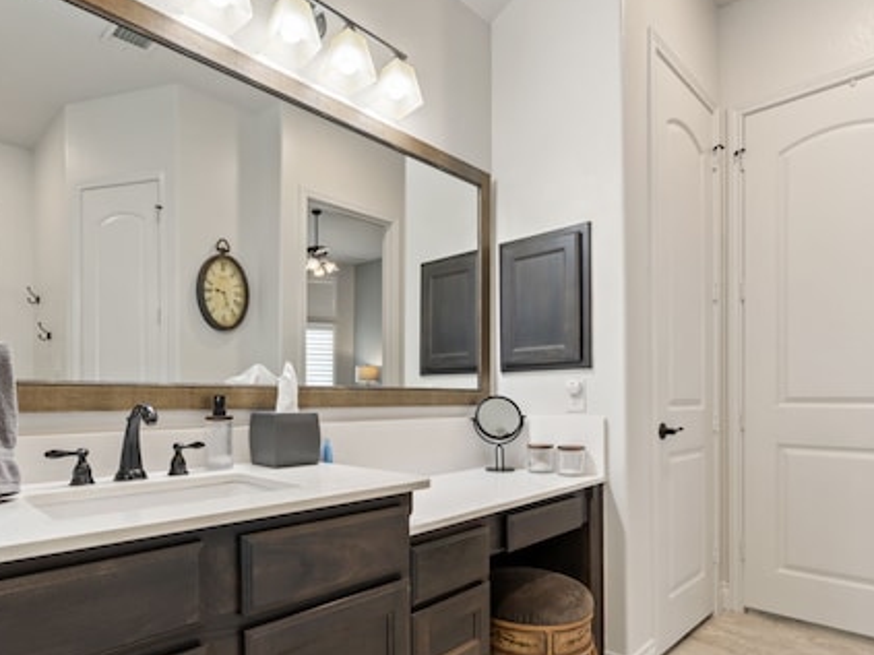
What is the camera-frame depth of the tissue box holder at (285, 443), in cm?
155.6
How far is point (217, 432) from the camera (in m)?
1.50
